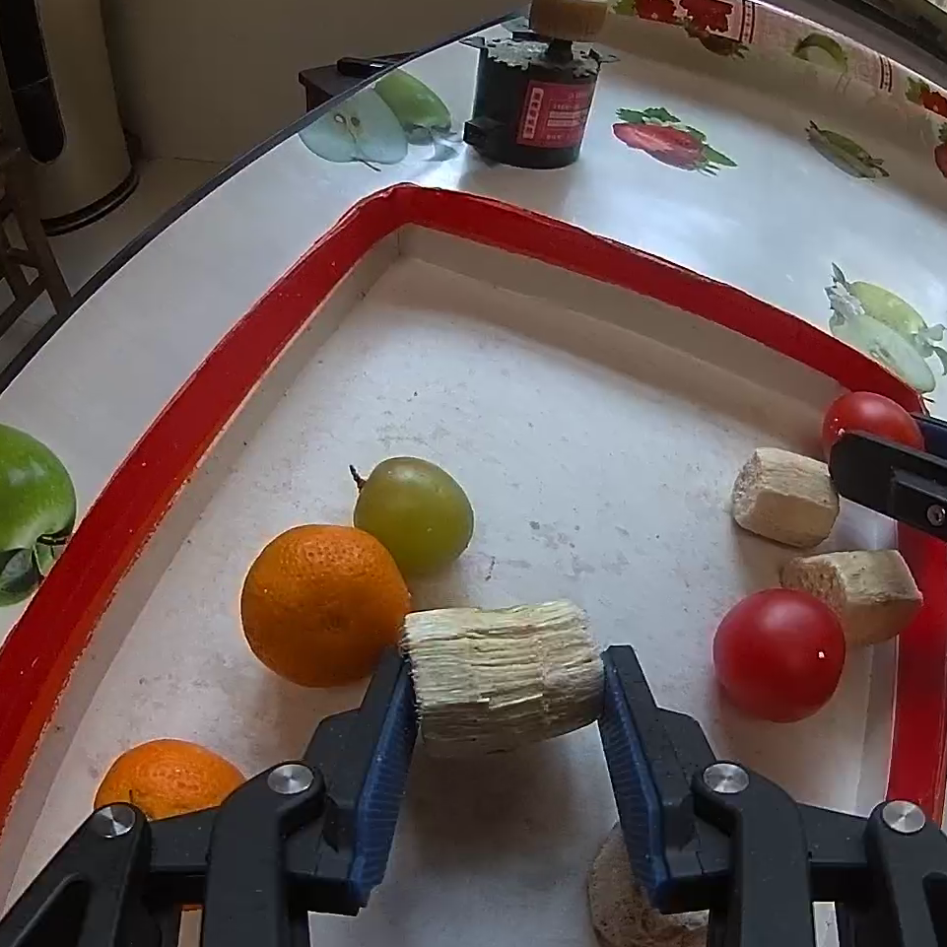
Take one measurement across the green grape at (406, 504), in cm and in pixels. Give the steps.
Physical span ~ 2.8 cm
Edge pixels: (373, 471), (458, 556)
Span in the image = sqrt((458 - 373)**2 + (556 - 471)**2) = 120 px
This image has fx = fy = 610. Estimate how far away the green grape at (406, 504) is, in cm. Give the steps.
Depth = focal length * physical span / span in the image = 610 * 2.8 / 120 = 14.2 cm
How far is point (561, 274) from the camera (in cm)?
19.9
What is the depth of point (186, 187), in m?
1.467
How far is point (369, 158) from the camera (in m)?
0.236
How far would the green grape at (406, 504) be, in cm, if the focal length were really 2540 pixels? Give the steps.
Depth = focal length * physical span / span in the image = 2540 * 2.8 / 120 = 59.3 cm
